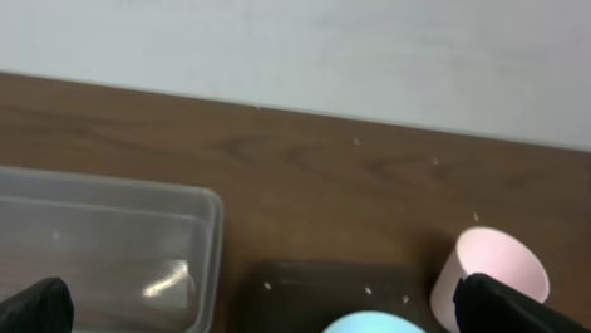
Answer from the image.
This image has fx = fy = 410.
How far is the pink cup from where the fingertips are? Looks like 344 millimetres.
